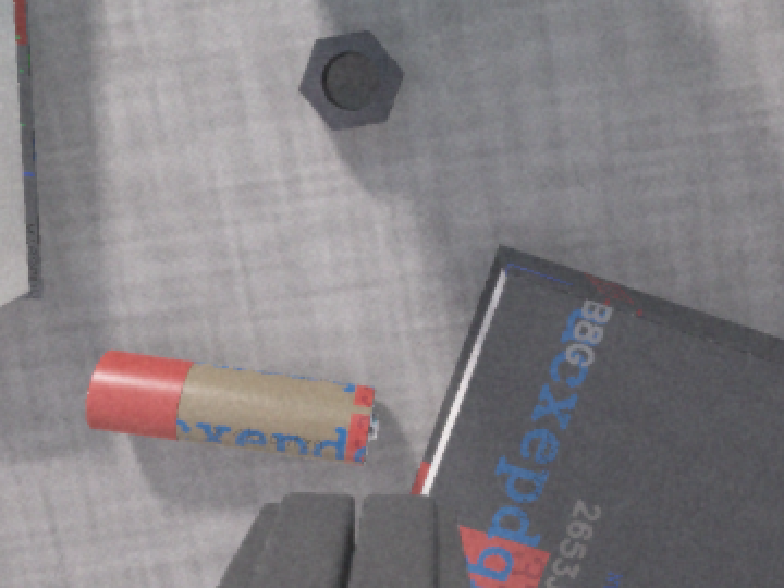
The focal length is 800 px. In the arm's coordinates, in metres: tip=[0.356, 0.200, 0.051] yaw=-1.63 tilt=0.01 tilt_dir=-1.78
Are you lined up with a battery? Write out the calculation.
Battery: at (231, 408)
Going straight down, the gripper lands at: (386, 357)
Gap right in the picture ≈ -0.027 m
Gap up in the picture ≈ -0.006 m
Picture right, in the arm's axes = (cos(yaw), sin(yaw)) = (cos(-1.63), sin(-1.63)) = (-0.059, -0.998)
Picture up, in the arm's axes = (-sin(yaw), cos(yaw)) = (0.998, -0.059)
Move = gap right · picture right + gap up · picture up = -0.027 · (-0.059, -0.998) + (-0.006) · (0.998, -0.059) = (-0.004, 0.027) m
New position = tip + move = (0.356, 0.200) + (-0.004, 0.027) = (0.352, 0.227) m
Distance to move = √((-0.004)² + 0.027²) = 0.027 m
Lined up (within 0.02 m)? 0.027 ≥ 0.02, so no
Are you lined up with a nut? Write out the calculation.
Nut: at (319, 81)
Going straight down, the gripper lands at: (386, 357)
Gap right in the picture ≈ -0.012 m
Gap up in the picture ≈ 0.052 m
Picture right, in the arm's axes = (cos(yaw), sin(yaw)) = (cos(-1.63), sin(-1.63)) = (-0.059, -0.998)
Picture up, in the arm's axes = (-sin(yaw), cos(yaw)) = (0.998, -0.059)
Move = gap right · picture right + gap up · picture up = -0.012 · (-0.059, -0.998) + 0.052 · (0.998, -0.059) = (0.053, 0.009) m
New position = tip + move = (0.356, 0.200) + (0.053, 0.009) = (0.409, 0.209) m
Distance to move = √(0.053² + 0.009²) = 0.054 m
Lined up (within 0.02 m)? 0.054 ≥ 0.02, so no
